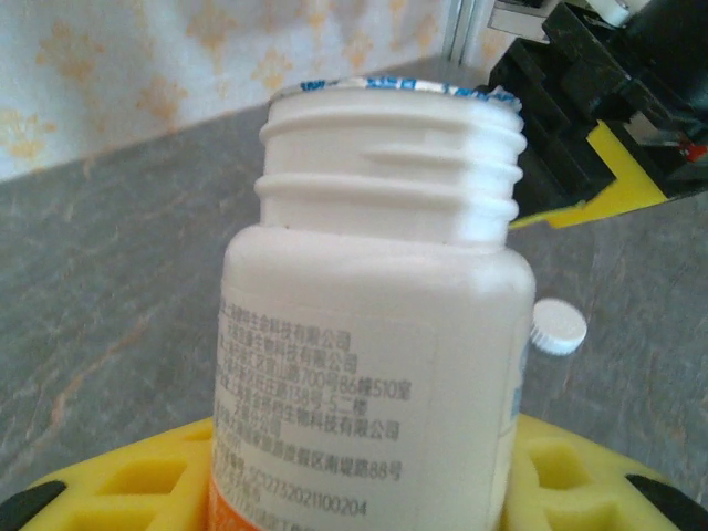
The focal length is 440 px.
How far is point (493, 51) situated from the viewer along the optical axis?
0.70m

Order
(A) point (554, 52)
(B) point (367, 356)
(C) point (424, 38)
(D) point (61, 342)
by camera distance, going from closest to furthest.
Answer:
(B) point (367, 356)
(A) point (554, 52)
(D) point (61, 342)
(C) point (424, 38)

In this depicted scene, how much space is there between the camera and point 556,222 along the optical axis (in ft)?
0.83

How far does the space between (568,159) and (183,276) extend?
11.64 inches

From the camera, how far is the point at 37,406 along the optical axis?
272 mm

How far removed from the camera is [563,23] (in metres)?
0.15

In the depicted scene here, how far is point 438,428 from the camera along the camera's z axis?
0.05 m

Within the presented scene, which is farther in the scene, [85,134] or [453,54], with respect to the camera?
[453,54]

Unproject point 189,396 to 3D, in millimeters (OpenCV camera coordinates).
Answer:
(-104, 85, 283)

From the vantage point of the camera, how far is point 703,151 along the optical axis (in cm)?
15.7

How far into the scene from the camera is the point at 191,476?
0.214 feet

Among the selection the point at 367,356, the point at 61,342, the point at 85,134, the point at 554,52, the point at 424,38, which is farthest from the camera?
the point at 424,38

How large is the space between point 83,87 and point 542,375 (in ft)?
1.61

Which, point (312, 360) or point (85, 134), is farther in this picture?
point (85, 134)

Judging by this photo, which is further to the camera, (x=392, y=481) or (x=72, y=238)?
(x=72, y=238)

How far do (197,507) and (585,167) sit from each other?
154 millimetres

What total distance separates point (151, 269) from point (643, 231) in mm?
463

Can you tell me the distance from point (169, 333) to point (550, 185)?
26.9cm

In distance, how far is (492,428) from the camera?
0.06 metres

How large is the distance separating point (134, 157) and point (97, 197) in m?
0.07

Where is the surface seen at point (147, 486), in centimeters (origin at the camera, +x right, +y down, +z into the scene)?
(-3.2, 3.5, 6.9)

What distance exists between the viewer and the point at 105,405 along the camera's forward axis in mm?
275

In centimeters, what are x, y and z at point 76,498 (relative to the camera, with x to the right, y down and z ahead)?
(-3.7, 3.1, 5.9)
